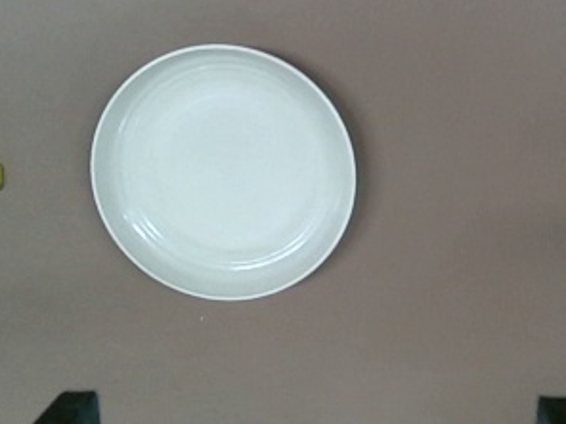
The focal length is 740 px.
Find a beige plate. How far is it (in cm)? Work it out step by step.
Pixel: (224, 172)
Edge pixels: (90, 172), (356, 172)
Size in pixels = 356 - 90 = 266 px
Real size: about 20.0 cm
Depth = focal length * real size / size in pixels = 740 * 20.0 / 266 = 55.6 cm
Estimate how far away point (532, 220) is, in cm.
58.6
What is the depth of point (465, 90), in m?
0.563
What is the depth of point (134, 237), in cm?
57.7
